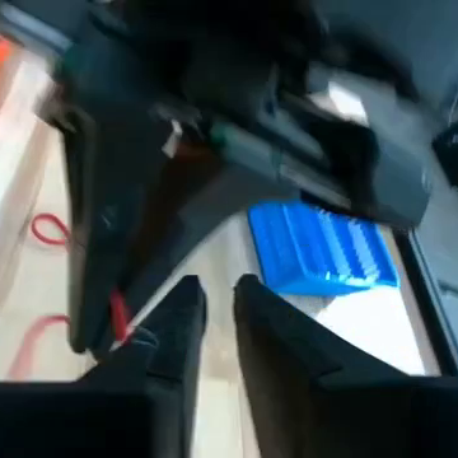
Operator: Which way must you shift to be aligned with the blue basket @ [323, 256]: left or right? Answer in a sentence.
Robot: To line up with the blue basket @ [323, 256], the gripper must shift right.
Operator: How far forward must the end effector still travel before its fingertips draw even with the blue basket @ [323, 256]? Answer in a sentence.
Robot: For the fingertips to be even with the blue basket @ [323, 256], the arm must advance 0.281 m.
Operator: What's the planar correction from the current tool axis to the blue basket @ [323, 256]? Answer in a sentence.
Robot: To center the blue basket @ [323, 256] on the tool axis, the gripper moves 0.127 m to the right and 0.118 m down.
